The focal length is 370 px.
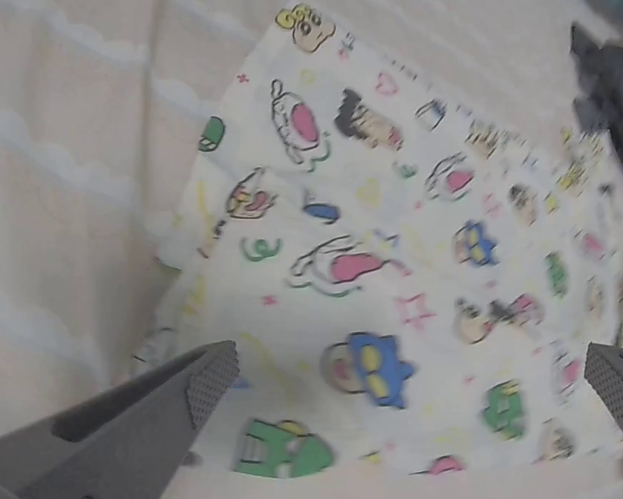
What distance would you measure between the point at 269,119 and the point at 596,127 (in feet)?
1.83

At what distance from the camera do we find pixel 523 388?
0.24 meters

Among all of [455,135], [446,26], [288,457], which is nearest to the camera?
[288,457]

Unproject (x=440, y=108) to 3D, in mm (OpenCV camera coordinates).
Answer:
(116, -129, 311)

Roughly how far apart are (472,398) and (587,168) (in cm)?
37.5

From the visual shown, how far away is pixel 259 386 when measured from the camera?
0.18m

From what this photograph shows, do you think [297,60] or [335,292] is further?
[297,60]

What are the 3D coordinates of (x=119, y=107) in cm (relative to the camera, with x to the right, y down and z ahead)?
(-11.2, -7.4, 19.5)

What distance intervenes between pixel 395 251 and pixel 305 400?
114mm

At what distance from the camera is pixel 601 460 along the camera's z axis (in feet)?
0.87

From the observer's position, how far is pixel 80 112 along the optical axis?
0.19m

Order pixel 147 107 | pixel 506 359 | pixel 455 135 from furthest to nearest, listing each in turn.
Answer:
pixel 455 135
pixel 506 359
pixel 147 107

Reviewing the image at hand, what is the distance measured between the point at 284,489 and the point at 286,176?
6.82 inches

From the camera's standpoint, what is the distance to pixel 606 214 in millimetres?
390

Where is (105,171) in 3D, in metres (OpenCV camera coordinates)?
(-0.109, -0.036, 0.186)

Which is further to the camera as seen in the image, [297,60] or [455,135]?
[455,135]

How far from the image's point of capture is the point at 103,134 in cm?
18.9

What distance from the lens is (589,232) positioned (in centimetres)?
35.3

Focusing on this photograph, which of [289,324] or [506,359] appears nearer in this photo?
[289,324]

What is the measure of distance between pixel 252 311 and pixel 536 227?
287 millimetres

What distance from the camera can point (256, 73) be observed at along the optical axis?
0.781 ft

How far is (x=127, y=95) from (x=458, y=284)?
24.3 centimetres

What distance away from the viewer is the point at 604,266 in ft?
1.10
